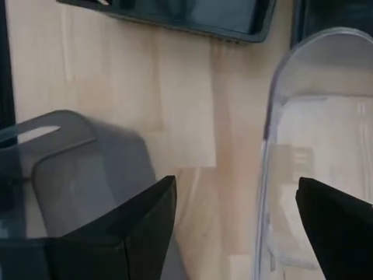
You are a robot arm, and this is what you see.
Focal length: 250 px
tool tip to the grey basket at pixel (70, 179), distance please
Answer: 194 millimetres
